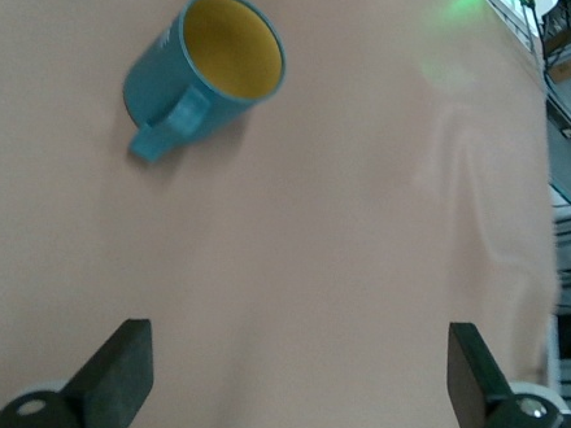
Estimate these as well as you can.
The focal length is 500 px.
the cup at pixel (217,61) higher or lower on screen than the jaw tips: Higher.
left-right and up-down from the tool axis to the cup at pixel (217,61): Left 76 mm and up 103 mm.
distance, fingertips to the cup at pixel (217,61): 255 mm.
